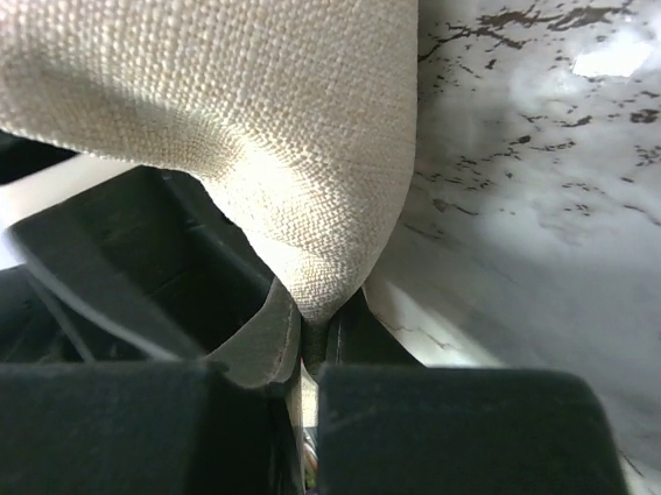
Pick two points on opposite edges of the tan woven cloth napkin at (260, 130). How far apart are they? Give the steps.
Actual span ≈ 6.9 cm
Edge pixels: (5, 130), (414, 130)
Span in pixels = 414 − 5 = 409 px
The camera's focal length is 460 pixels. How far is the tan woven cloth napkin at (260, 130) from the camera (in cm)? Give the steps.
Distance = focal length × actual span ÷ span in pixels = 460 × 6.9 ÷ 409 = 7.8 cm
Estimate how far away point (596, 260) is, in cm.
7.5
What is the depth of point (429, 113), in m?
0.091
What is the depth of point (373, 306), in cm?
18.1
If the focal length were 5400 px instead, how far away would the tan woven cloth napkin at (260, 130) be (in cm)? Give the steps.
Distance = focal length × actual span ÷ span in pixels = 5400 × 6.9 ÷ 409 = 91.1 cm
